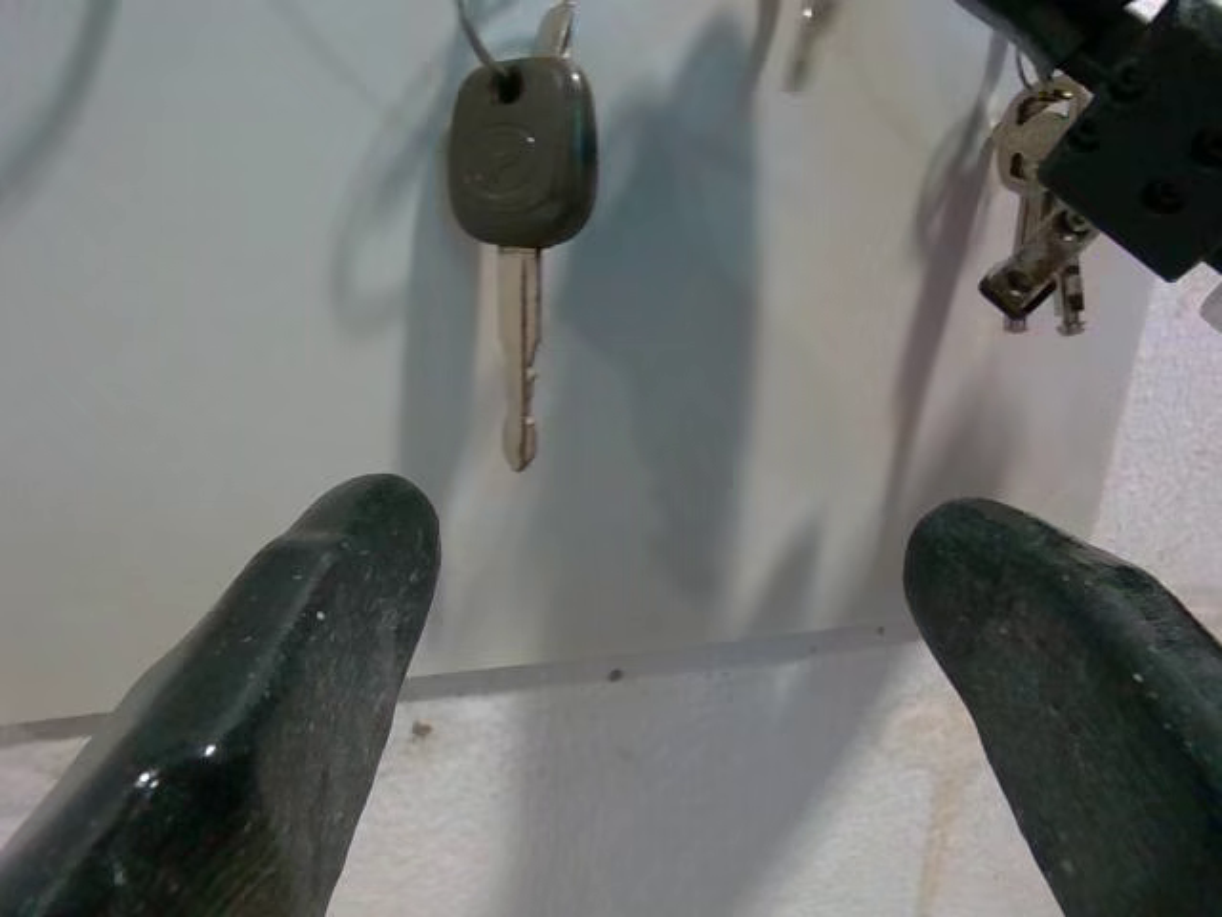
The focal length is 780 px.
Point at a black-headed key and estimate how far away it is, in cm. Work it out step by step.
Position in the image: (522, 172)
Endpoints: (522, 56), (522, 469)
Apparent size = 469 - 56 = 413 px
Real size ≈ 8.1 cm
Distance = focal length · real size / apparent size = 780 · 8.1 / 413 = 15.3 cm
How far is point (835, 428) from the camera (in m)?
0.19
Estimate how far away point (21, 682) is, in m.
0.16
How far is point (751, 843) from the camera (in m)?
0.24
